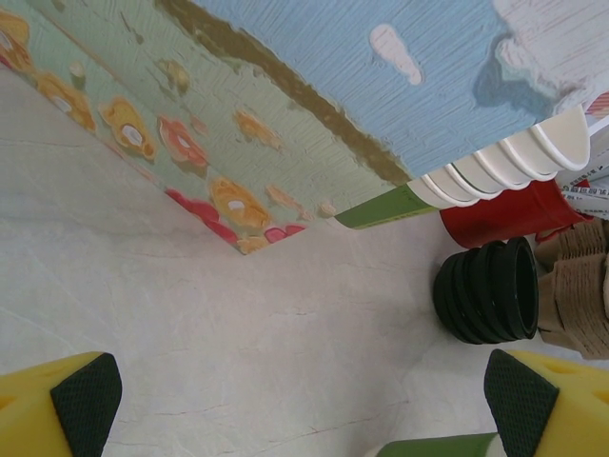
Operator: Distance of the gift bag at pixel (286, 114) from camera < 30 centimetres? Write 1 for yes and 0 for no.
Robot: 1
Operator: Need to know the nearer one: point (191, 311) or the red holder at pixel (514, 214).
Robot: point (191, 311)
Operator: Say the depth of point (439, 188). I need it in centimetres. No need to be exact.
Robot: about 22 centimetres
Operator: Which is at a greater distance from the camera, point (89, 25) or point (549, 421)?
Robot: point (89, 25)
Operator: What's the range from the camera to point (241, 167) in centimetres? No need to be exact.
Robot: about 18 centimetres
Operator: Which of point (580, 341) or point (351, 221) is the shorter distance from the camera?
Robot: point (351, 221)
